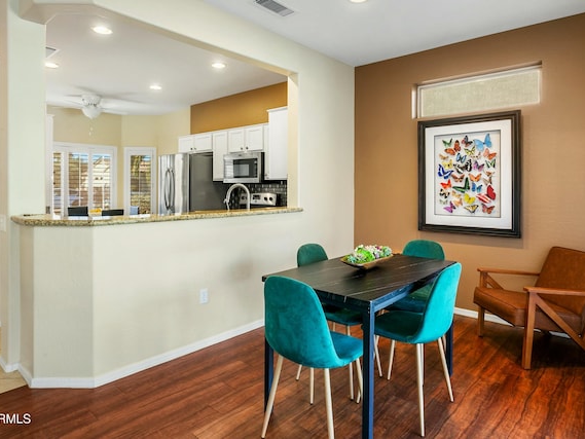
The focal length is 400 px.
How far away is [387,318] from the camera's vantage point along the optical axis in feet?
8.25

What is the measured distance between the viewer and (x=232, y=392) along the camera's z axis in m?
2.55

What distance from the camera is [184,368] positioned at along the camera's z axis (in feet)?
9.45

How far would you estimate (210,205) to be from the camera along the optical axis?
587cm

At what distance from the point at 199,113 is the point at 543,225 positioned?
5.23 metres

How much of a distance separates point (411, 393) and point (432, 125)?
273 centimetres

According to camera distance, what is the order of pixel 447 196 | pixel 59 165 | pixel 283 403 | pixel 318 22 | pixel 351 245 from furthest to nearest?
pixel 59 165 → pixel 351 245 → pixel 447 196 → pixel 318 22 → pixel 283 403

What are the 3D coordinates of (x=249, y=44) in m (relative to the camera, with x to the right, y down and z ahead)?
(-0.38, -1.53, 3.48)

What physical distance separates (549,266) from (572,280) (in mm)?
272

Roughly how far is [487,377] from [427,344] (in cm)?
60

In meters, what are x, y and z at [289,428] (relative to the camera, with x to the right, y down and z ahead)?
(-0.02, 1.13, 2.17)

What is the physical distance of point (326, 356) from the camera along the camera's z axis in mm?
1867

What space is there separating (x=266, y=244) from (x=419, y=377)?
194 centimetres

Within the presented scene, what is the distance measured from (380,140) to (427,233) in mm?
1189

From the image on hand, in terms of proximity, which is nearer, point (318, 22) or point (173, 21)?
point (173, 21)

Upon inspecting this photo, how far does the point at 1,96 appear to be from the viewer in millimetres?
2693

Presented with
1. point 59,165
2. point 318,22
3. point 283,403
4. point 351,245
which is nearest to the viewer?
point 283,403

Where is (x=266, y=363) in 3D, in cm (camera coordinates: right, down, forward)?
(-15, 81, 225)

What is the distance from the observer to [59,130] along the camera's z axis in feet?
22.9

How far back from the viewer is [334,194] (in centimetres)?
456

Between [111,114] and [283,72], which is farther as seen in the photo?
[111,114]

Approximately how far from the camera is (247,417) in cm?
226

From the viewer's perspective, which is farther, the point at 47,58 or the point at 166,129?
the point at 166,129
